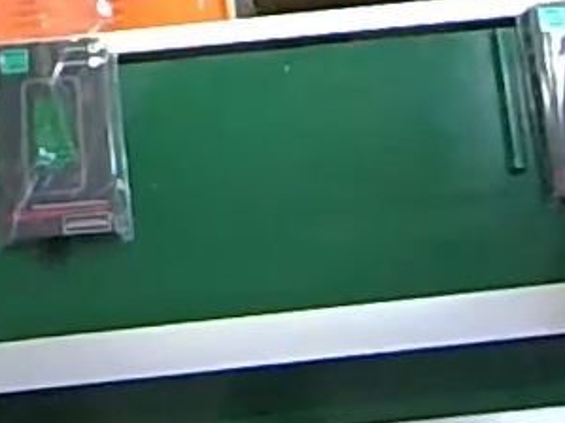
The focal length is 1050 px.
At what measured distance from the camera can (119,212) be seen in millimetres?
687

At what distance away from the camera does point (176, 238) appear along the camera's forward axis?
2.627 feet

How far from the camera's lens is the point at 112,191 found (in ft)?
2.262

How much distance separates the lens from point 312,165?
2.551ft

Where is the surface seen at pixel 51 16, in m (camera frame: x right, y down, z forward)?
(-0.159, -0.135, 0.723)

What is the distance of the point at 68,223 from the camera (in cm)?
68.5

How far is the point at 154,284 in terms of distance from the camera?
2.633ft

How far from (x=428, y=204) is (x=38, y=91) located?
28.1 cm

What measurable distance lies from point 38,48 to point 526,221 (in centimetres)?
34.9

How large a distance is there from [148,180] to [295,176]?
0.112 meters

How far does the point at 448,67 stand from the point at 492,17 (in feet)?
0.142

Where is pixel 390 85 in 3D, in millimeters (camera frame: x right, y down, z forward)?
(75, -88, 745)

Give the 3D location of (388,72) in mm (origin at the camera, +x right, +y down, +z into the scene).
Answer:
(74, -97, 744)

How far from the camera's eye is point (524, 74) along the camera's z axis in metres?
0.710

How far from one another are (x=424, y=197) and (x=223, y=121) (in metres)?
0.158

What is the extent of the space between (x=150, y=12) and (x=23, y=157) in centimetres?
17.2

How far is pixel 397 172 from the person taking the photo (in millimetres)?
757

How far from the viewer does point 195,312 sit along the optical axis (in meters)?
0.806
